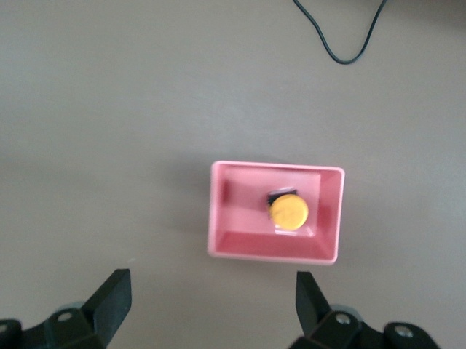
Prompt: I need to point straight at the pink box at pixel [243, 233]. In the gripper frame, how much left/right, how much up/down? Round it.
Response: Right 2 centimeters and down 5 centimeters

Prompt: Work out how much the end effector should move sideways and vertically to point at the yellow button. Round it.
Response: Right 7 centimeters and up 1 centimeter

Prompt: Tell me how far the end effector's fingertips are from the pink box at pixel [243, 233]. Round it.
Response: 23 centimeters

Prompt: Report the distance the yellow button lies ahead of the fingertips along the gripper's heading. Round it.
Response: 14 centimeters

